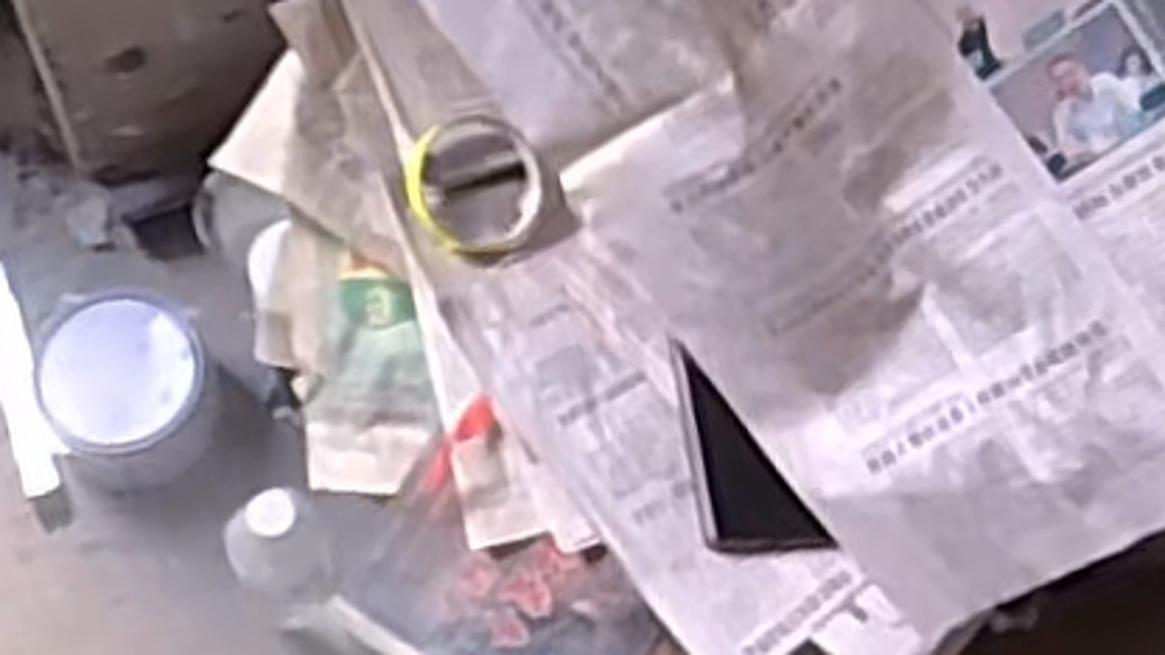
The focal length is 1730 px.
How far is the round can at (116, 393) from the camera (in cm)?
136.1
